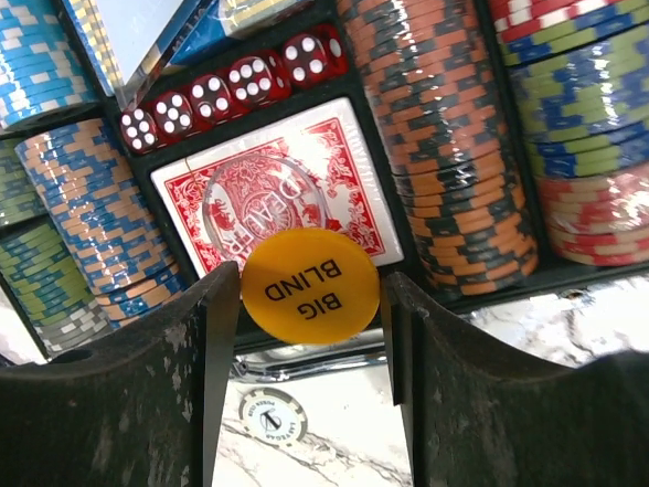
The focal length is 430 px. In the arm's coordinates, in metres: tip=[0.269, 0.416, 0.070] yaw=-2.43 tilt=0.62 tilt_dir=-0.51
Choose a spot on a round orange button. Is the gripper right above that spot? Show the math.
Round orange button: at (310, 283)
Where the gripper would land: (317, 281)
Gap right in the picture ≈ -0.002 m
Gap up in the picture ≈ 0.001 m
Picture right, in the arm's axes = (cos(yaw), sin(yaw)) = (cos(-2.43), sin(-2.43)) = (-0.757, -0.653)
Picture up, in the arm's axes = (-sin(yaw), cos(yaw)) = (0.653, -0.757)
Move = gap right × picture right + gap up × picture up = -0.002 × (-0.757, -0.653) + 0.001 × (0.653, -0.757) = (0.002, 0.001) m
Target = tip + move = (0.269, 0.416) + (0.002, 0.001) = (0.271, 0.417) m
Distance to move = √(0.002² + 0.001²) = 0.002 m
Lined up (within 0.02 m)? 0.002 < 0.02, so yes
